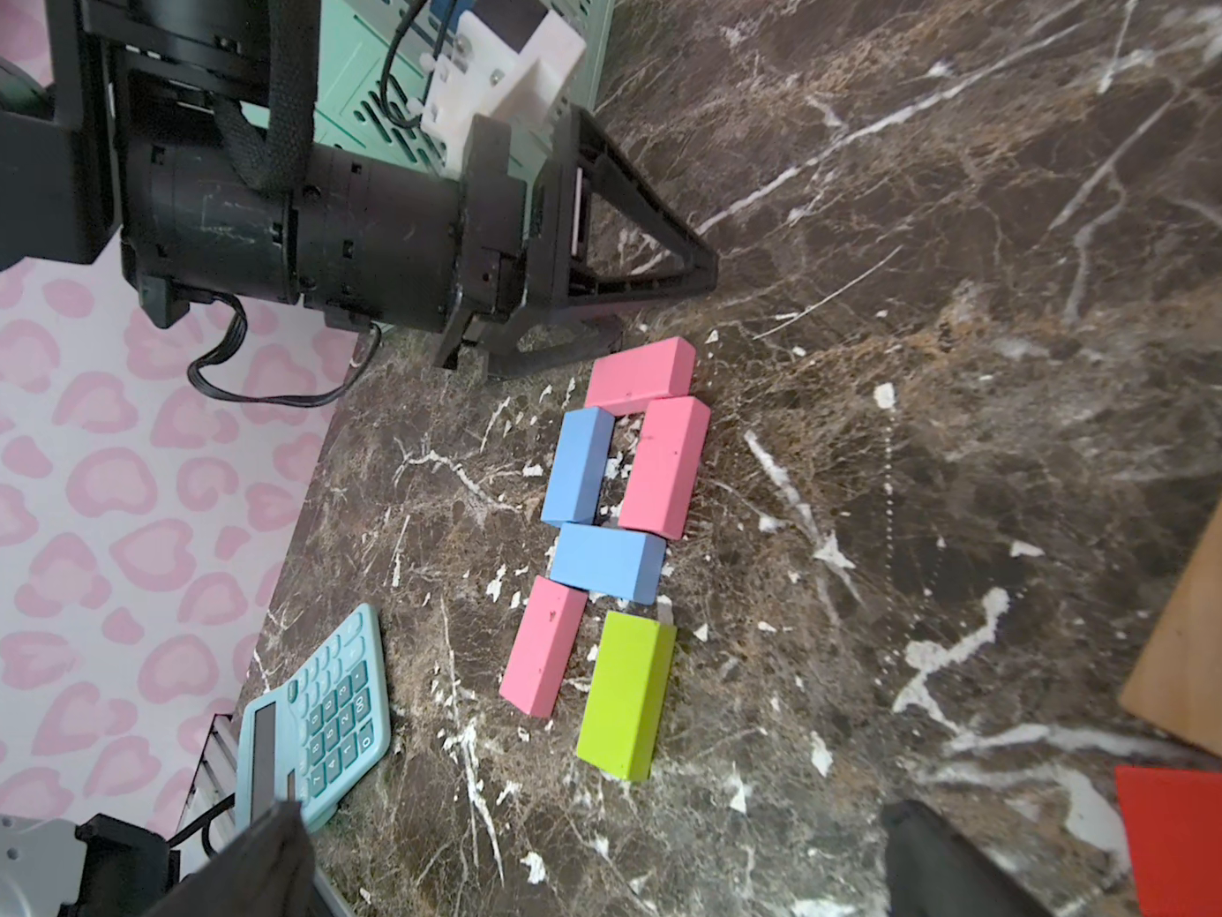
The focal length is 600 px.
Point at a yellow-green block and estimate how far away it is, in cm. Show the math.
Position in the image: (631, 674)
Endpoints: (590, 688), (661, 704)
Apparent size = √((661 - 590)² + (704 - 688)²) = 73 px
True size ≈ 3.2 cm
Depth = focal length × true size / apparent size = 600 × 3.2 / 73 = 26.3 cm
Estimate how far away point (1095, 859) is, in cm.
14.8
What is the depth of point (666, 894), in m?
0.23
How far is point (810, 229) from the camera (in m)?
0.27
